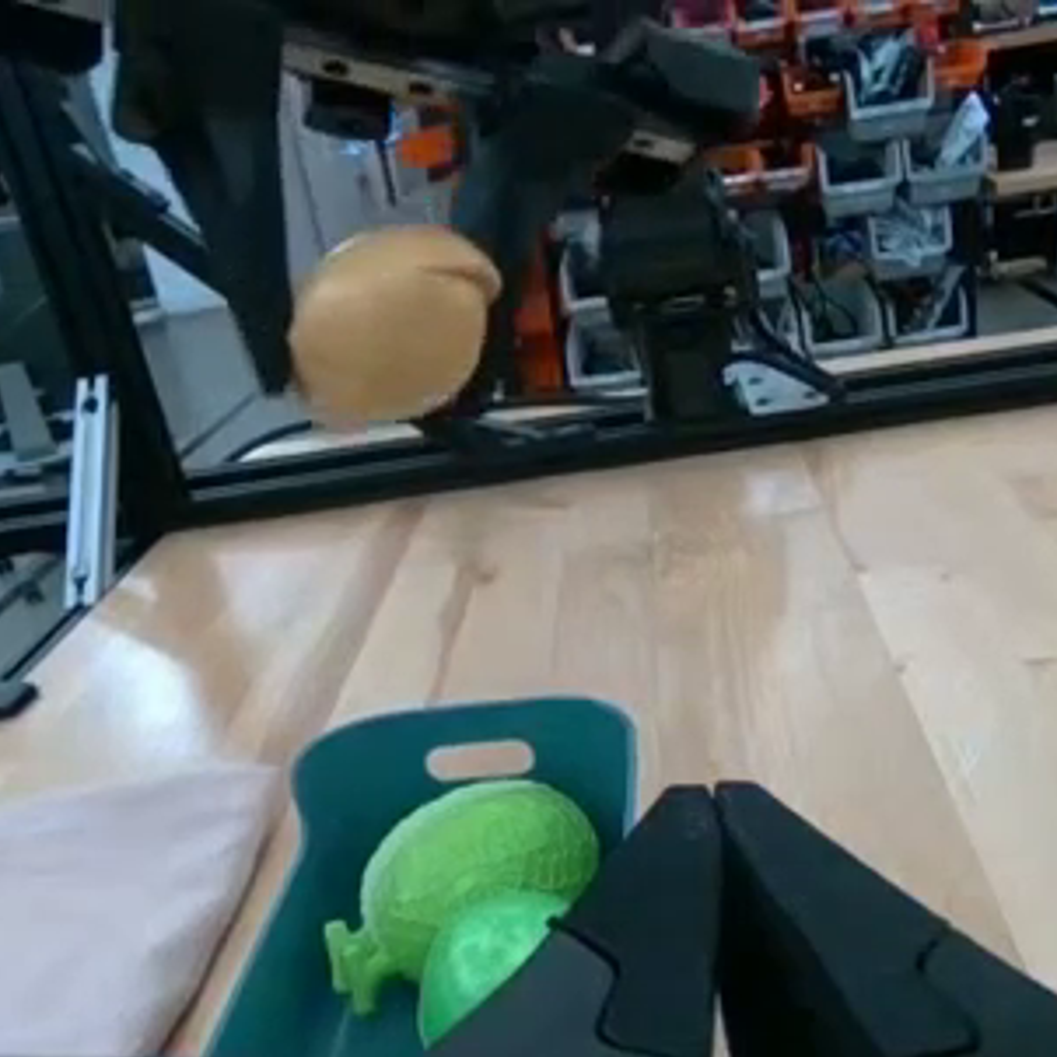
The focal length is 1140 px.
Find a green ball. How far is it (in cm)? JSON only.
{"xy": [495, 932], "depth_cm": 27.7}
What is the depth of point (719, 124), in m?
0.276
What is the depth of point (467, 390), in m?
0.256
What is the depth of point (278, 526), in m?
0.736
